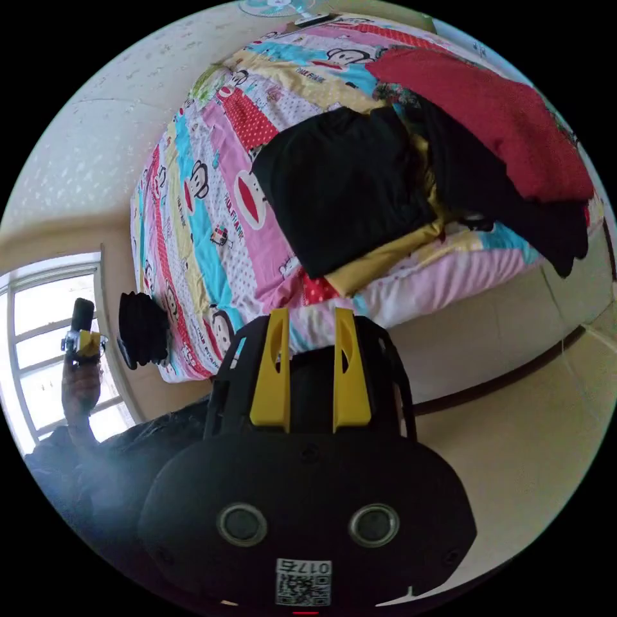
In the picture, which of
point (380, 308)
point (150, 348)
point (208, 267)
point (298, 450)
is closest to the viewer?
point (298, 450)

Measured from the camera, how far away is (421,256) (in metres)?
0.249

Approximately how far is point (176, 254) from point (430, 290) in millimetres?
840

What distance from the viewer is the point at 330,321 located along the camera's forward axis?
35.4 centimetres

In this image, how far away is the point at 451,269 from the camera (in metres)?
0.239

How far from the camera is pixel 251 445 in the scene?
0.046 m

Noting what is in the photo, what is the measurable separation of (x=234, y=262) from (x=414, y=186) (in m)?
0.430

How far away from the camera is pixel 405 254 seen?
9.99 inches

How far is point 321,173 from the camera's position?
23.0 centimetres

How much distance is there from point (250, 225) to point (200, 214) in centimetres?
26.6

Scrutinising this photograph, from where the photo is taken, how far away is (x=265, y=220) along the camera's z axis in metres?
0.361

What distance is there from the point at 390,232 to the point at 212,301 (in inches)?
20.42

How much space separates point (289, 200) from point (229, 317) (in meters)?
0.359

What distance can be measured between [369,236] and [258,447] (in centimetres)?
27.3

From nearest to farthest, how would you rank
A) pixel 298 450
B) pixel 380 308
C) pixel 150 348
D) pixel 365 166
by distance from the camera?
pixel 298 450
pixel 365 166
pixel 380 308
pixel 150 348

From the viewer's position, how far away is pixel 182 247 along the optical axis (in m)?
0.566

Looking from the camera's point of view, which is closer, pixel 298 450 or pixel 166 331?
pixel 298 450

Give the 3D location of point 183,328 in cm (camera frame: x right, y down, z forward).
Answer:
(-54.1, 5.7, 67.7)

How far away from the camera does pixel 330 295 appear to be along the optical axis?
13.05 inches

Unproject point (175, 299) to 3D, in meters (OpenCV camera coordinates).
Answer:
(-0.586, -0.067, 0.671)

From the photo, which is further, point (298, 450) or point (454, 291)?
point (454, 291)

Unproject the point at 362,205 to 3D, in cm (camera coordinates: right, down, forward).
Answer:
(8.0, -15.9, 23.0)

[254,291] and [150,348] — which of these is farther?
[150,348]
